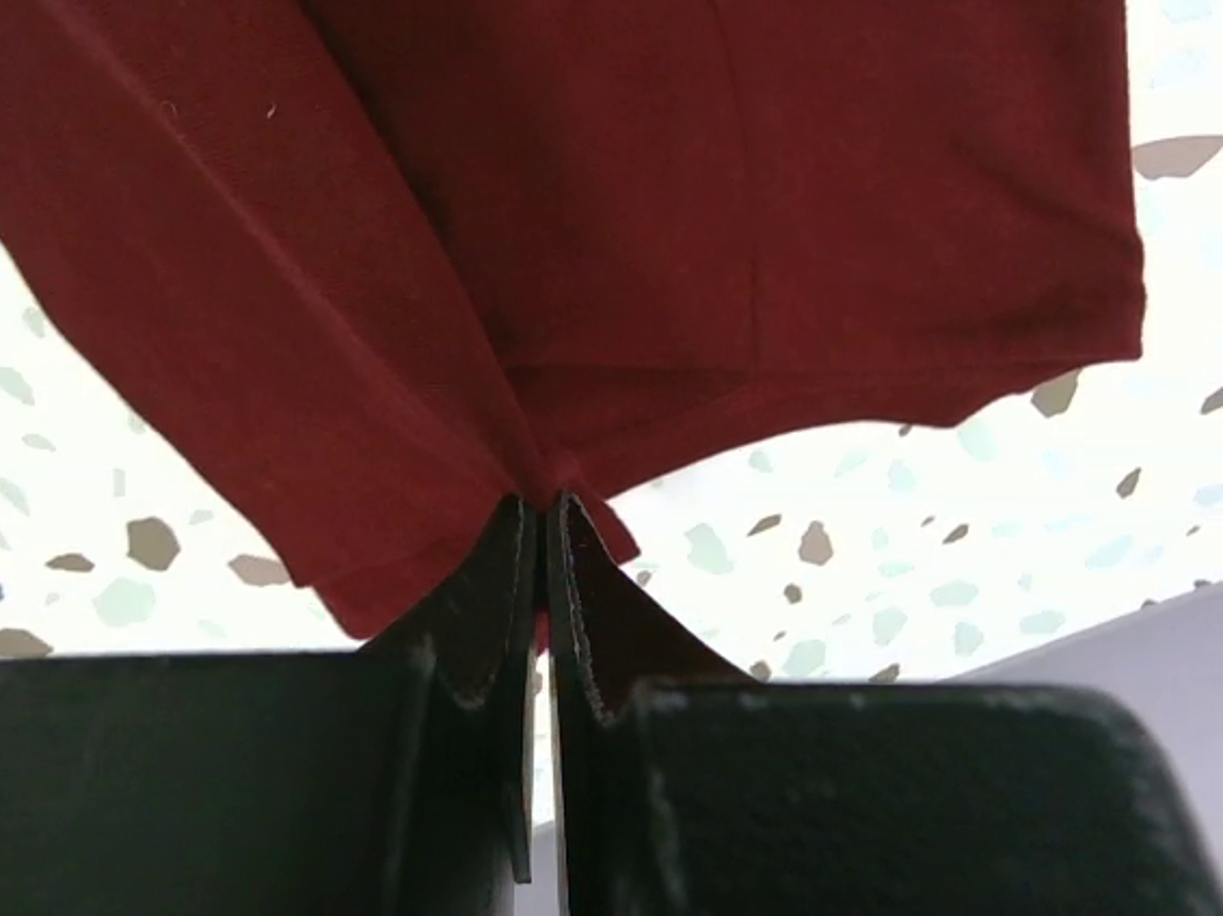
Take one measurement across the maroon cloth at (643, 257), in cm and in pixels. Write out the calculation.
Physical size ≈ 29.1 cm
Edge pixels: (14, 257), (1139, 257)
Size in the image = 1139 - 14 = 1125 px
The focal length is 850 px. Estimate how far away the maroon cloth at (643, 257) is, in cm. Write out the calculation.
Distance from the camera = focal length · physical size / size in the image = 850 · 29.1 / 1125 = 22.0 cm
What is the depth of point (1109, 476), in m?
0.286
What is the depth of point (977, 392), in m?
0.255
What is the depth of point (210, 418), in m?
0.228
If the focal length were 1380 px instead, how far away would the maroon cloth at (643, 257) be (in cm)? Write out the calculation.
Distance from the camera = focal length · physical size / size in the image = 1380 · 29.1 / 1125 = 35.7 cm
